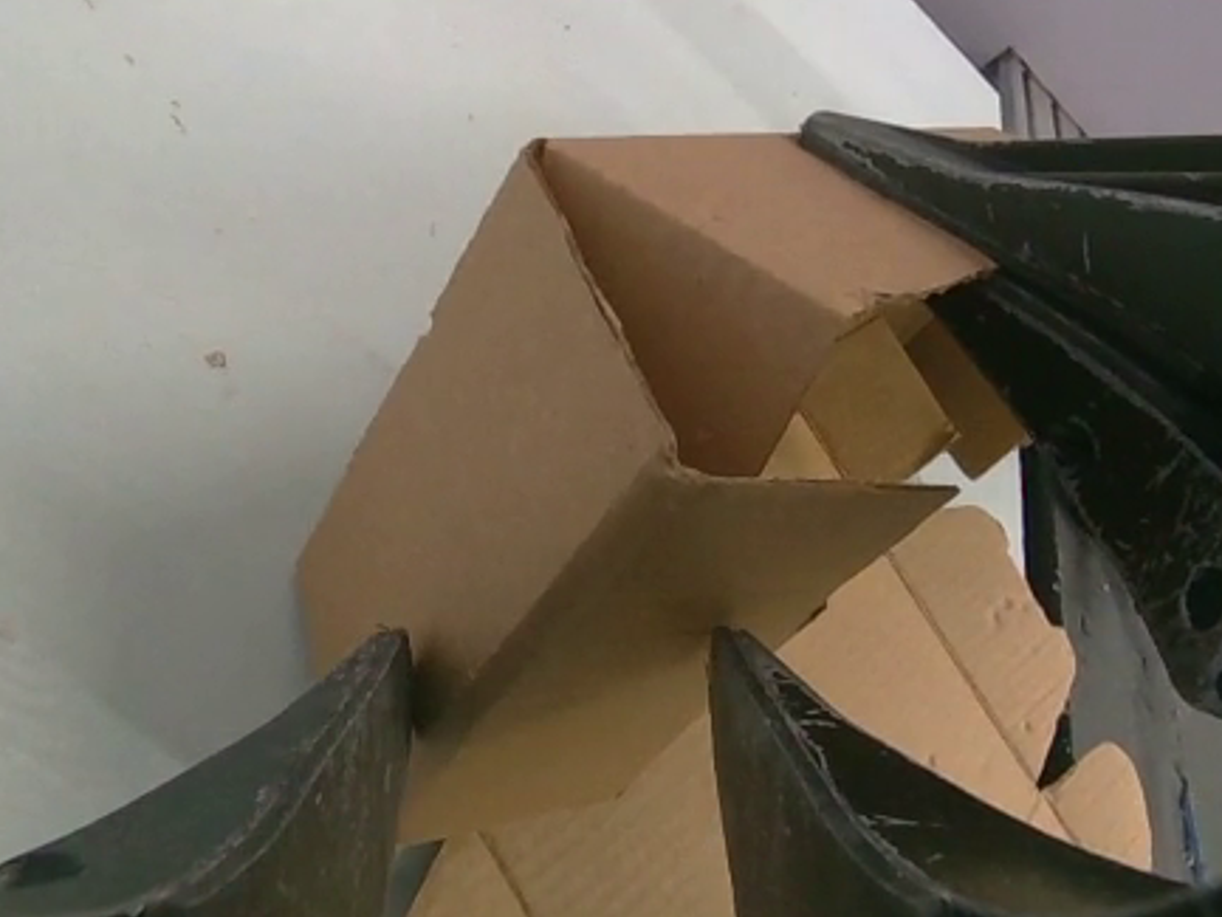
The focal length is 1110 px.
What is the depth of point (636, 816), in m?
0.21
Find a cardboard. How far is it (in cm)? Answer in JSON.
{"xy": [554, 503], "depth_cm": 12.7}
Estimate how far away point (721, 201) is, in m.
0.15
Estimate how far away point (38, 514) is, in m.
0.17
